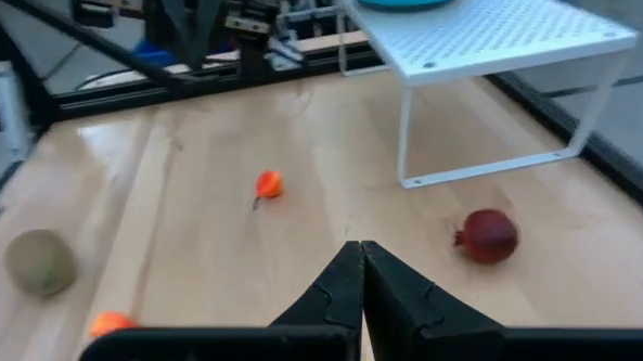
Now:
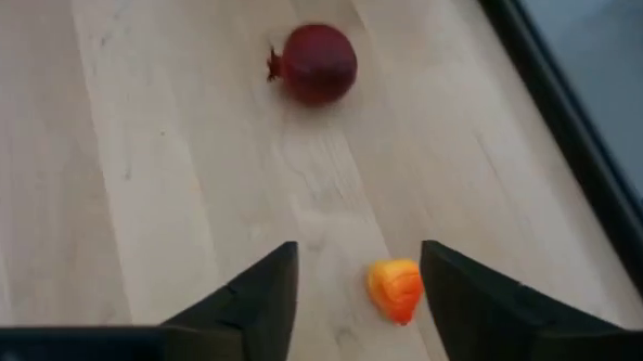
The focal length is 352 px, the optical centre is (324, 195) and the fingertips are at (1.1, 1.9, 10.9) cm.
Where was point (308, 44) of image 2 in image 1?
[482, 223]
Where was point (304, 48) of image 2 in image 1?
[479, 225]
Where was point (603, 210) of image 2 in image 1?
out of view
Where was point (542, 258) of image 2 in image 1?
out of view
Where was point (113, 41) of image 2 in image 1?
[351, 231]
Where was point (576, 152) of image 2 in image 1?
out of view
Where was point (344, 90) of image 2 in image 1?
[511, 251]
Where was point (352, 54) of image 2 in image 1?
[515, 226]
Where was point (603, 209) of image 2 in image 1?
out of view
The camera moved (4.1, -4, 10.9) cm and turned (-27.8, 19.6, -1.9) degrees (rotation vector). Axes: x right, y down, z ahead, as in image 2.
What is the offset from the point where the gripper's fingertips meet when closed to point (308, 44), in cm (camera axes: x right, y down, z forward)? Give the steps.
Match in image 1: (482, 223)
Lens distortion: small
Corrected for the turn = (482, 223) rotated by (27.8, -19.6, 1.9) degrees = (359, 51)
Shift in x = 359 − 308 = 51 px
Pixels from centre = 359 − 324 = 35 px
Depth = (focal length × move right − pixels from centre × move ahead) ÷ shift = (352 × 4.1 − 35 × 10.9) ÷ 51 = (1443.2 − 381.5) ÷ 51 = 1061.7 ÷ 51 = 20.8 cm
Right of the camera = (x − centre x) × depth ÷ focal length = (308 − 324) × 20.8 ÷ 352 = -0.9 cm
Down from the camera = (y − centre y) × depth ÷ focal length = (44 − 195) × 20.8 ÷ 352 = -8.9 cm
Offset = (right, down, depth) − fingertips = (-0.9, -8.9, 20.8) − (1.1, 1.9, 10.9) = (-2.0, -10.8, 9.9) cm
Between the fingers? no
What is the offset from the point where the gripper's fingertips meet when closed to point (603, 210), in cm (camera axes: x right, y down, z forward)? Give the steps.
Match in image 1: out of view, so can't triangulate
Estimated depth ≈ 24.7 cm
Right of the camera ≈ 19.8 cm
Down from the camera ≈ 1.1 cm
Offset = (right, down, depth) − fingertips = (19.8, 1.1, 24.7) − (1.1, 1.9, 10.9) = (18.7, -0.8, 13.8) cm
Between the fingers? no
